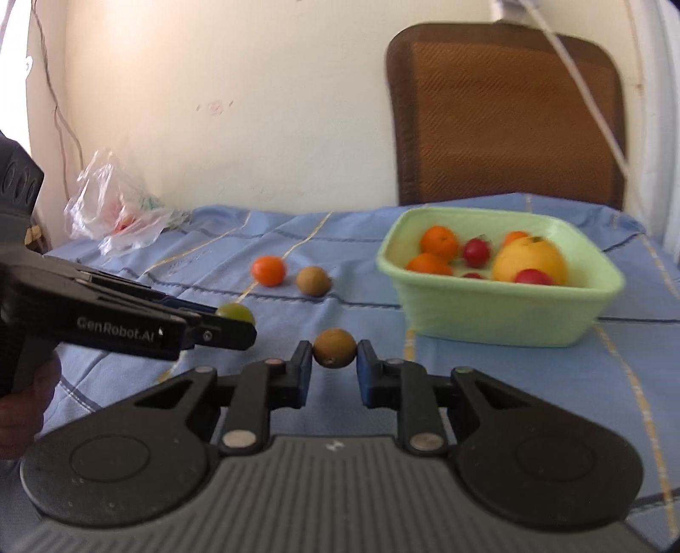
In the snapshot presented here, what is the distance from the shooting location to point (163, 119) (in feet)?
1.738

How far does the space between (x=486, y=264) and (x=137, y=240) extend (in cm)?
44.1

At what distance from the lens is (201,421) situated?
0.069 m

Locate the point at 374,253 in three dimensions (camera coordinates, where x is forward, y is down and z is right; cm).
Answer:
(35.5, -2.3, 4.6)

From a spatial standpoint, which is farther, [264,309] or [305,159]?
[305,159]

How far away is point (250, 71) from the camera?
1.458 ft

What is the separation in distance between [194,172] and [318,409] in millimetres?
560

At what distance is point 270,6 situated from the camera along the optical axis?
37.8 cm

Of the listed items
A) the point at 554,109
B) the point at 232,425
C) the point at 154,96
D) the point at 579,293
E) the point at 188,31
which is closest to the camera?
the point at 232,425

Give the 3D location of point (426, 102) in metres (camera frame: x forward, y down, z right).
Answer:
(0.378, -0.236, 0.127)

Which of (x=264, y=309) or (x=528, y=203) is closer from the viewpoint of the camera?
(x=264, y=309)

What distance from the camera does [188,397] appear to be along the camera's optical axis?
70mm

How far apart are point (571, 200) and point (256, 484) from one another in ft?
1.659

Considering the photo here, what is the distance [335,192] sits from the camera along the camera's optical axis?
0.505 metres

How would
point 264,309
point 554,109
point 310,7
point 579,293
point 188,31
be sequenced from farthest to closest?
point 188,31
point 310,7
point 554,109
point 264,309
point 579,293

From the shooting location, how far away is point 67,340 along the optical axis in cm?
8.3

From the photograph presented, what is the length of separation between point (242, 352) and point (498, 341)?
0.173 metres

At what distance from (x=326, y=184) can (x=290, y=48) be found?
0.790ft

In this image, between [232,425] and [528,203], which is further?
[528,203]

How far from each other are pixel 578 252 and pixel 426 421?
24.4 cm

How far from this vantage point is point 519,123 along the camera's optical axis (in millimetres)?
351

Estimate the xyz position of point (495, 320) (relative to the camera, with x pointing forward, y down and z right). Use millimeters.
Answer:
(171, 28, 97)

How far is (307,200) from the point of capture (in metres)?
0.527
